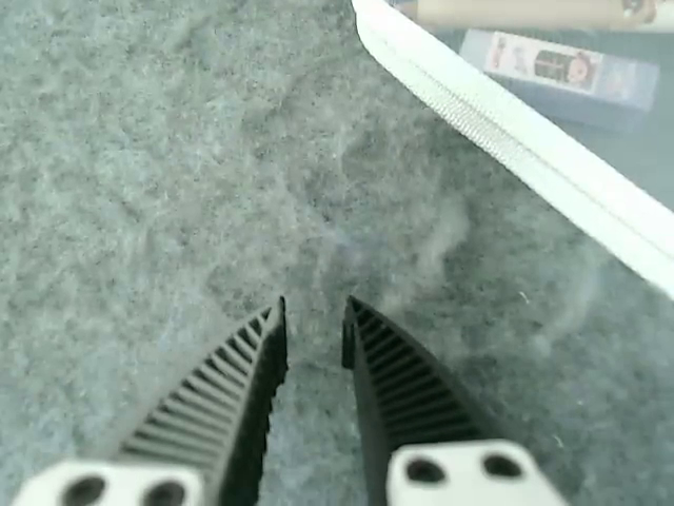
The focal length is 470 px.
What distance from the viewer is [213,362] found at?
105 mm

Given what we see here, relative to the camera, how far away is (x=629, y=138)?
0.152 m

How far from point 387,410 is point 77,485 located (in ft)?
0.175

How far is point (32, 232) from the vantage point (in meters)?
0.166

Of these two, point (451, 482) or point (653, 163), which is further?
point (653, 163)

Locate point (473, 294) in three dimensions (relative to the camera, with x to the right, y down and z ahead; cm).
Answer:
(4.4, 1.2, 15.3)

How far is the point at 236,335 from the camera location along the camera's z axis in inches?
4.48

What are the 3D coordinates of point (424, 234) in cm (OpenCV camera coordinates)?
(3.0, -0.8, 15.8)

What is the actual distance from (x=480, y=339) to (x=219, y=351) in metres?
0.083

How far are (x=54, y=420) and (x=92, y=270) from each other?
1.93 inches

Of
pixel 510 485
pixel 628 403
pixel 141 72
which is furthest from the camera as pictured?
pixel 141 72

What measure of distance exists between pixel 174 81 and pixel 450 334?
0.134m

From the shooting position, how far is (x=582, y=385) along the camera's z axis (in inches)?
5.70

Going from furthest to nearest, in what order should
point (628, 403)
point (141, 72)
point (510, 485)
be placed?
point (141, 72), point (628, 403), point (510, 485)

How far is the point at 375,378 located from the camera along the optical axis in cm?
10.2

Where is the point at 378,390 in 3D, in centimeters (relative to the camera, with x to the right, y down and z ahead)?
(0.9, 2.7, 9.8)

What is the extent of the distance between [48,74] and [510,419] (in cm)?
20.2

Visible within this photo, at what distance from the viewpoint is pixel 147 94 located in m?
0.175

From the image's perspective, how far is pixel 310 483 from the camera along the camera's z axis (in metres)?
0.143

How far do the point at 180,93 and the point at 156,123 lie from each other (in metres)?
0.015

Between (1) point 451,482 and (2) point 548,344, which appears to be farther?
(2) point 548,344

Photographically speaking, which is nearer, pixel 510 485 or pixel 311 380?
pixel 510 485

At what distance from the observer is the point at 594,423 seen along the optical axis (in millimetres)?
142
